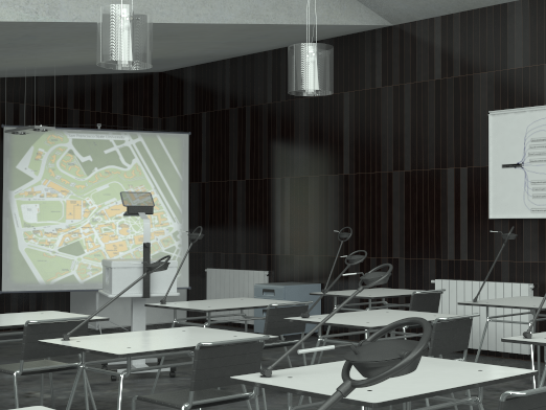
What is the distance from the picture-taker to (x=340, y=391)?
1.28m

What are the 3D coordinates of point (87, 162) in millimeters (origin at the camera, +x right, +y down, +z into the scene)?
(-2043, -469, 10448)

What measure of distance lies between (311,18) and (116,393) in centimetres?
391

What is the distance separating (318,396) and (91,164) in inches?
311

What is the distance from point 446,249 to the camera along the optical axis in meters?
8.79

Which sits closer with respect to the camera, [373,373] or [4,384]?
[373,373]

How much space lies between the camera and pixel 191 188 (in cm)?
1181

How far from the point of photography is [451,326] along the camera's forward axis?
5088 mm

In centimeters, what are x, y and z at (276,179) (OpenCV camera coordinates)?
(5, -29, 1063)

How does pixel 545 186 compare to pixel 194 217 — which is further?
pixel 194 217

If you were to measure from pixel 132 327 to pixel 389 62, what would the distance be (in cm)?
384

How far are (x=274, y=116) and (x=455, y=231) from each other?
291 cm

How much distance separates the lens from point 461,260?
340 inches

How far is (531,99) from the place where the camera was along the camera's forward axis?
26.7 feet

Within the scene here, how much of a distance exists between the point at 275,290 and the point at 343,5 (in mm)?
3006

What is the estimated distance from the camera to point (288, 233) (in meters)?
10.5

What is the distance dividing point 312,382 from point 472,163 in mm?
5790

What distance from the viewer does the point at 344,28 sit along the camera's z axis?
30.4 feet

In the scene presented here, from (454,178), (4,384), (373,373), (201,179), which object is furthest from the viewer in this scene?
(201,179)

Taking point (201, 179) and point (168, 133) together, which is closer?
point (168, 133)

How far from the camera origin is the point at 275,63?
1071 cm

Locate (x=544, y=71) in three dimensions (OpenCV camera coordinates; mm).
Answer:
(2397, -1180, 8045)

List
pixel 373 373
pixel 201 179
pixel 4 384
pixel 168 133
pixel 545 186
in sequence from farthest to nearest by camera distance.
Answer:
pixel 201 179
pixel 168 133
pixel 545 186
pixel 4 384
pixel 373 373
